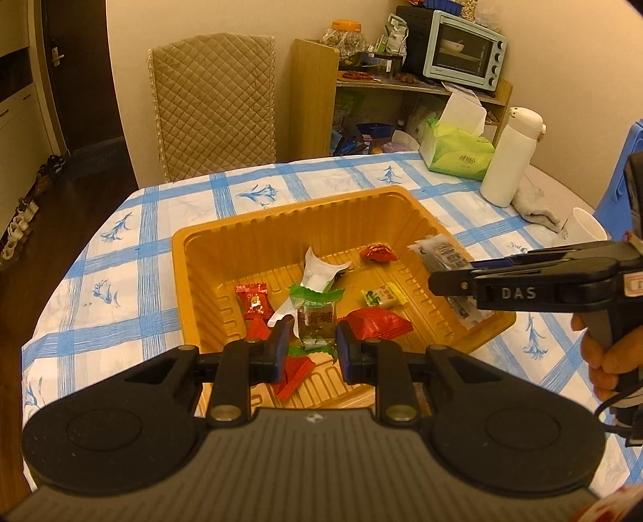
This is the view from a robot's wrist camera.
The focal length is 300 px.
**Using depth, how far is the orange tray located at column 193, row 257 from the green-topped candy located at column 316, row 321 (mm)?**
175 mm

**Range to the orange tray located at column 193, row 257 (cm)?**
27.6 cm

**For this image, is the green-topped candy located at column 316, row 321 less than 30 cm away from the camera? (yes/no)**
yes

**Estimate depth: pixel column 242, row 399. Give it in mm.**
66 mm

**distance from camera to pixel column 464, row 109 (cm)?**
46.9 cm

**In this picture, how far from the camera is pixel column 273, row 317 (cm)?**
26.7 cm

